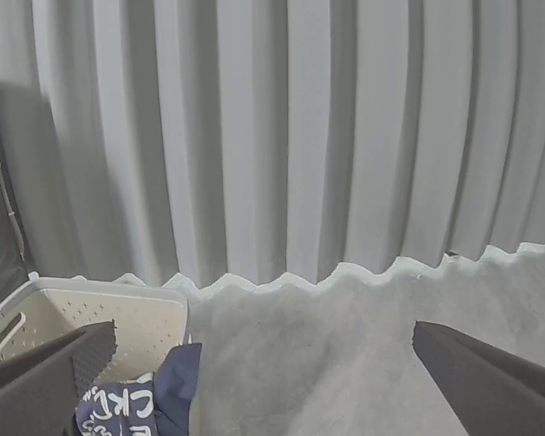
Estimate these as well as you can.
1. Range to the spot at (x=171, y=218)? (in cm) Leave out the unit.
108.7
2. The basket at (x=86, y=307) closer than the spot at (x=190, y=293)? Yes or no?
yes
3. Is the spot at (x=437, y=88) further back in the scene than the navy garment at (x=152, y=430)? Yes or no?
yes
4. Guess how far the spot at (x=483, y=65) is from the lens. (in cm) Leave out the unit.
89.2
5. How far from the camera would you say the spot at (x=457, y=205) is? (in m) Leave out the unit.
1.112
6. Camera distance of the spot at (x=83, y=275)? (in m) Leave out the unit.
1.153
